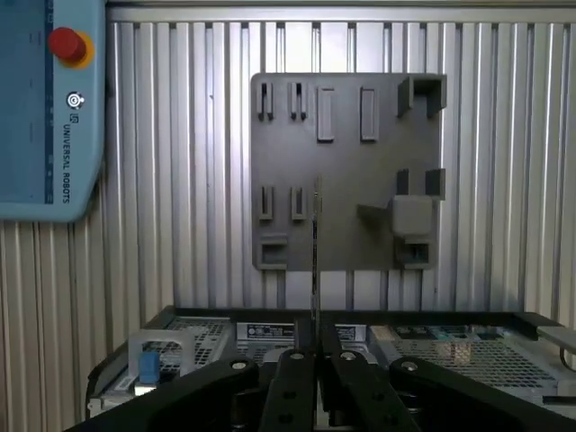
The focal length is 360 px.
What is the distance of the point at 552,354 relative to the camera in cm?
32.0

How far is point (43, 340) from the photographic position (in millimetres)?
405

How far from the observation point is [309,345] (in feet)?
0.404

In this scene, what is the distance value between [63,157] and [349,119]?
11.87 inches

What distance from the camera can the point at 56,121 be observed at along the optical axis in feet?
1.171

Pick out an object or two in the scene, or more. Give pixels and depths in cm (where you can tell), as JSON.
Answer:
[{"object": "fixture plate", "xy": [346, 172], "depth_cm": 39.0}, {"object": "ram", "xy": [314, 257]}, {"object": "blue teach pendant", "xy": [44, 107], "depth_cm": 35.7}]

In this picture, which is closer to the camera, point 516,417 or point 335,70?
point 516,417

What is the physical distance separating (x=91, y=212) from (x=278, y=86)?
25.3 centimetres

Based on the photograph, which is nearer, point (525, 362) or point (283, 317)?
point (525, 362)

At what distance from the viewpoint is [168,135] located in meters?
0.394

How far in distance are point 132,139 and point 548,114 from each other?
1.546 feet

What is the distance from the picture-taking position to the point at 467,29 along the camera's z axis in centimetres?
39.2

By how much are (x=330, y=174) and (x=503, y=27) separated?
25.6 cm

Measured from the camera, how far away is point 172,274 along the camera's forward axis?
0.403m

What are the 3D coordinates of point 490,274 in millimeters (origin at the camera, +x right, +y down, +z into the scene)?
(234, 63, 406)

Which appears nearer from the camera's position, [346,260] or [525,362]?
[525,362]

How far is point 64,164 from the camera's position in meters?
0.358

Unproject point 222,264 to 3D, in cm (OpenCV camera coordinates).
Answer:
(-7.3, 5.0, 40.3)
